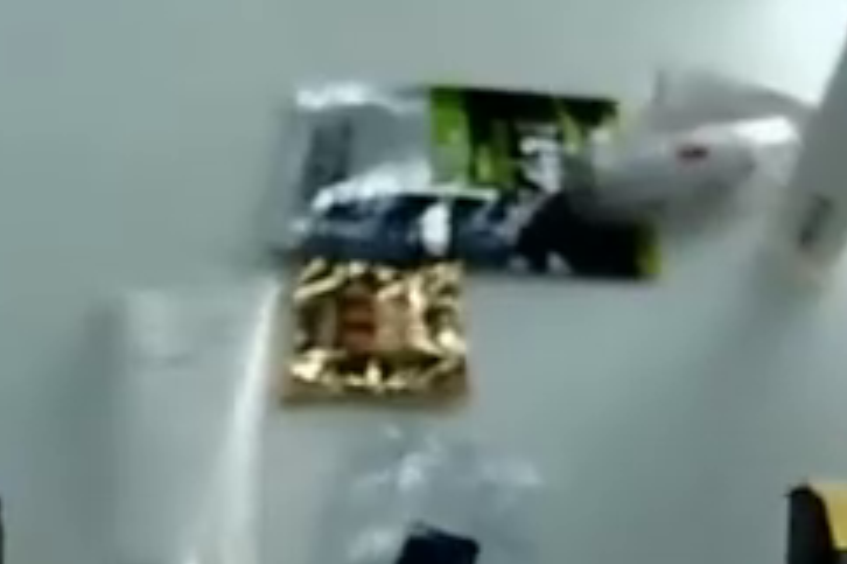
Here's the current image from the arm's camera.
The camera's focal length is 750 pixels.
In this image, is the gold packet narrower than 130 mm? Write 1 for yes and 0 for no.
1

